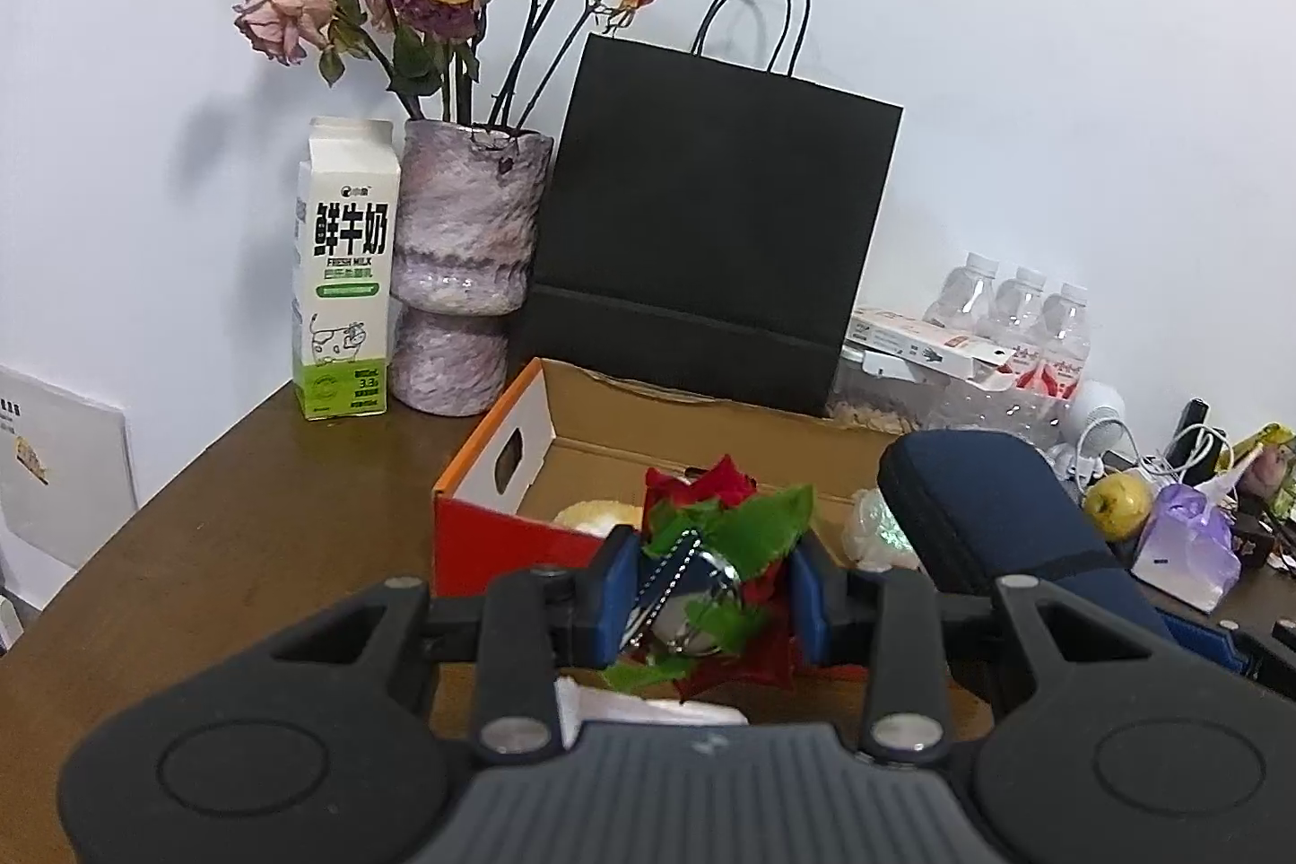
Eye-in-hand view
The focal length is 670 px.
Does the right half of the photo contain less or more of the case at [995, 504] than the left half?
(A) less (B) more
B

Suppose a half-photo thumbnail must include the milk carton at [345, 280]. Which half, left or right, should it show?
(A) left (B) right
A

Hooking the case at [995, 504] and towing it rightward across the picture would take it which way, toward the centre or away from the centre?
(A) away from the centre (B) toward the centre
A

